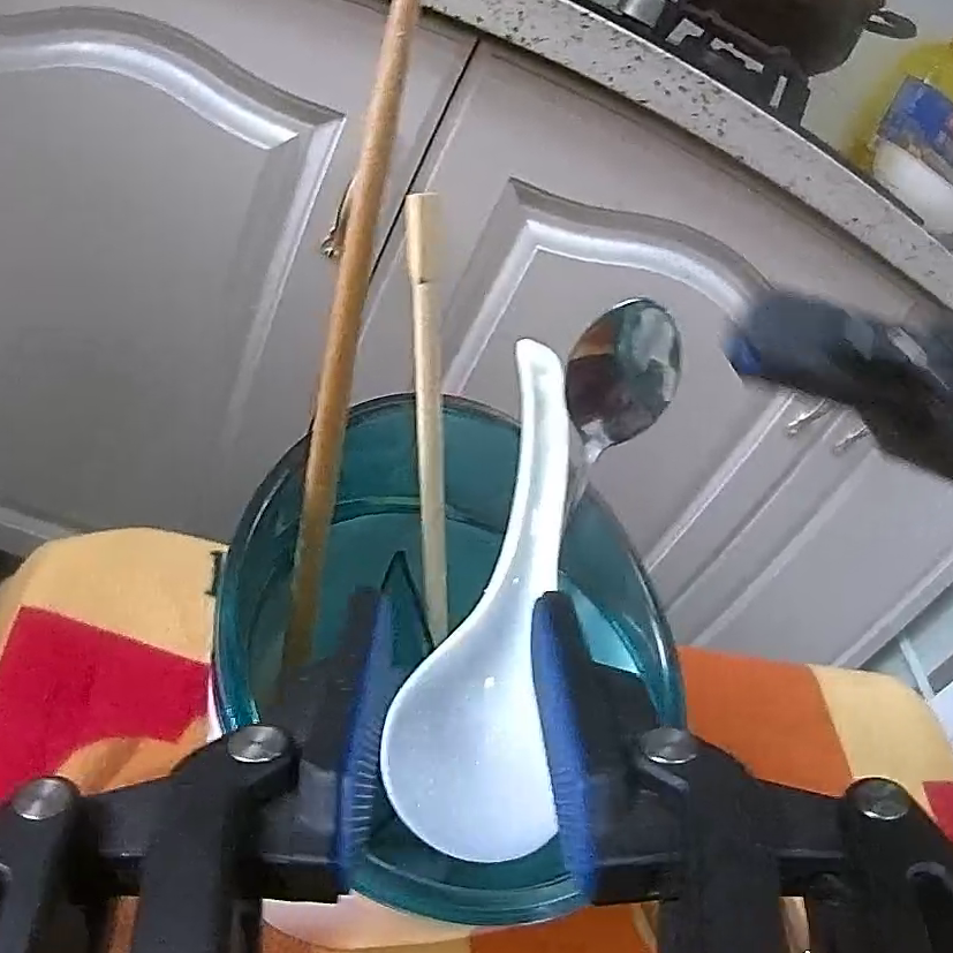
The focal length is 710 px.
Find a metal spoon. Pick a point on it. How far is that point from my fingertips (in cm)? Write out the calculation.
Where the fingertips would meet: pixel (455, 630), depth ≈ 13.1 cm
Metal spoon: pixel (627, 367), depth ≈ 16.1 cm
Forward = object depth - fingertip depth = 16.1 - 13.1 = 3.0 cm
Right of the fingertips ≈ 4.0 cm
Down from the fingertips ≈ -5.3 cm
Straight-line distance = √(forward² + right² + down²) = √(3.0² + 4.0² + (-5.3)²) = 7.3 cm
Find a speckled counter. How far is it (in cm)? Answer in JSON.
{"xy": [581, 27], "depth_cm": 38.4}
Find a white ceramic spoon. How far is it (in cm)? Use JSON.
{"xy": [466, 763], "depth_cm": 11.3}
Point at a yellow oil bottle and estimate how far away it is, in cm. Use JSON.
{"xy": [933, 101], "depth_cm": 79.2}
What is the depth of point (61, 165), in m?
0.437
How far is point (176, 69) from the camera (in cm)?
40.5
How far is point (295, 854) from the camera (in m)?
0.065
